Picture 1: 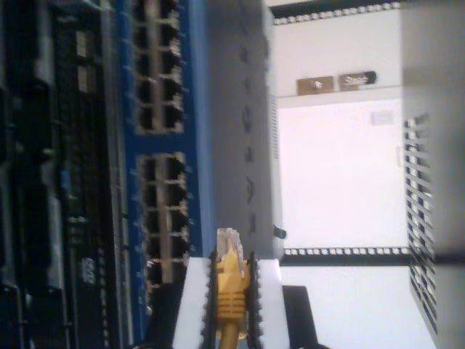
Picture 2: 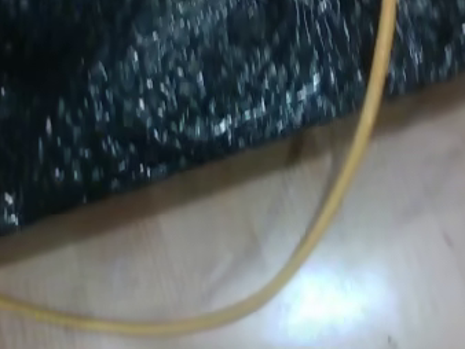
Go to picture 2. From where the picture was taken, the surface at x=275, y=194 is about 0.335 m away.
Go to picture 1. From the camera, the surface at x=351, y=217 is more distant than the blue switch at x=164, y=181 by 1.863 m.
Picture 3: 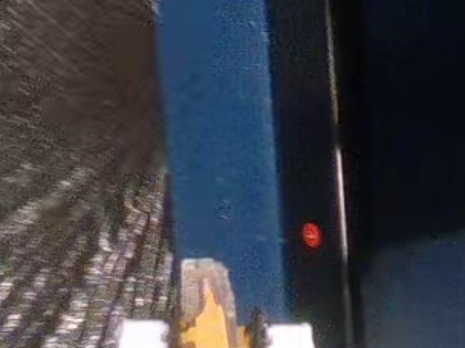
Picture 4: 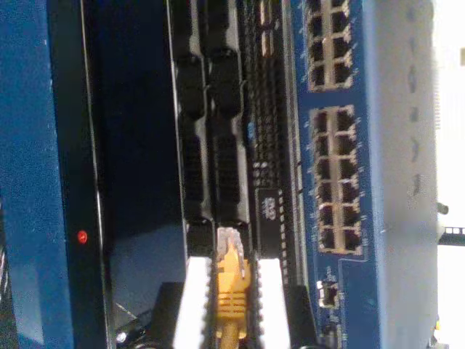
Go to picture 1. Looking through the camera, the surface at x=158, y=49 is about 0.240 m away.
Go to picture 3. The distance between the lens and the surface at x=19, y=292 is 0.319 m.
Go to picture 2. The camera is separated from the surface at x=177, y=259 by 0.331 m.
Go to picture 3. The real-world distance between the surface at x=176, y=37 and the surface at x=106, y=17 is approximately 0.028 m.
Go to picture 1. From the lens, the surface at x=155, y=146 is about 0.241 m away.
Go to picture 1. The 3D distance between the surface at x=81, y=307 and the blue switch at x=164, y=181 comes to 0.081 m.
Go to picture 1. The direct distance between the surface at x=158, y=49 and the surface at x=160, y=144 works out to 0.051 m.
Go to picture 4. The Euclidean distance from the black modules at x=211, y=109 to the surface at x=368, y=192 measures 0.114 m.
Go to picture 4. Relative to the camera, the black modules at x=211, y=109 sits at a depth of 0.295 m.
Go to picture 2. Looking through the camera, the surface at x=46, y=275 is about 0.331 m away.
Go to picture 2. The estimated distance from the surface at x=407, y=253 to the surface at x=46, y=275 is 0.143 m.
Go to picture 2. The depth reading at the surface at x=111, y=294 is 0.329 m.
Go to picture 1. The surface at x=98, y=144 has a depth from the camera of 0.237 m.
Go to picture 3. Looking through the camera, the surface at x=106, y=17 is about 0.335 m away.
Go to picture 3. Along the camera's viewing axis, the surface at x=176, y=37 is 0.348 m out.
